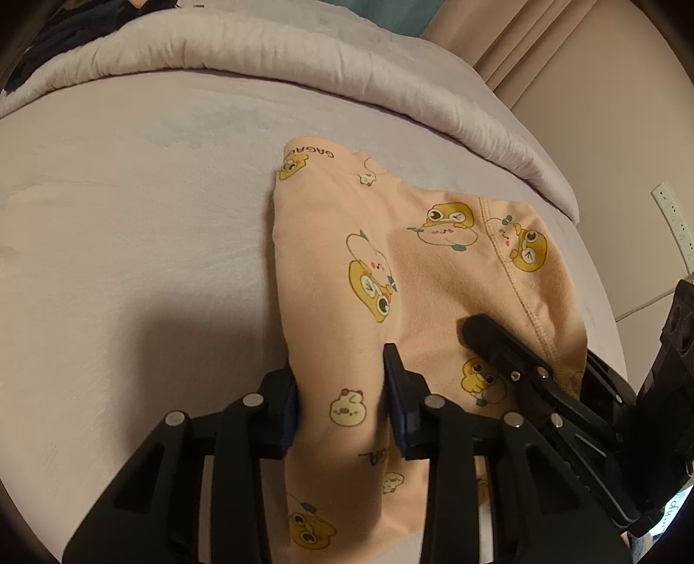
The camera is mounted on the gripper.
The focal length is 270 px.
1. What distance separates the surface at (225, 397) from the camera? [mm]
105 mm
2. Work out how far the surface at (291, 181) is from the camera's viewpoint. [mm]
150 mm
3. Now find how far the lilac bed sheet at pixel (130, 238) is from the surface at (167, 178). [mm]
51 mm
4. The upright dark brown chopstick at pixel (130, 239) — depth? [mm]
Not in this picture
